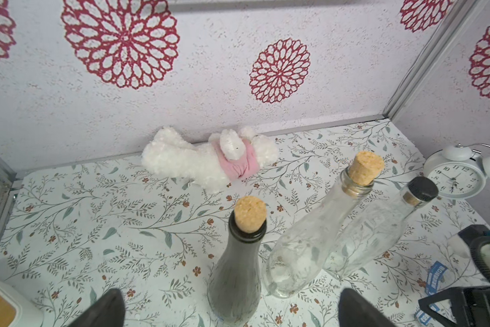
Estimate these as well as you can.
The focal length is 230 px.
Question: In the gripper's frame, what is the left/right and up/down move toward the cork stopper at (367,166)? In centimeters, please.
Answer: right 10.8 centimeters, up 0.9 centimeters

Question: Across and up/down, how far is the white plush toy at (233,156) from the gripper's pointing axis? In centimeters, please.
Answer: left 0.3 centimeters, down 9.5 centimeters

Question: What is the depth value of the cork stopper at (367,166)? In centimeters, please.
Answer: around 18.3 centimeters

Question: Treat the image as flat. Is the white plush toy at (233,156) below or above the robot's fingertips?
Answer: above

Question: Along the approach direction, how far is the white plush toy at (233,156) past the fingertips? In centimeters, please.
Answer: around 36.4 centimeters

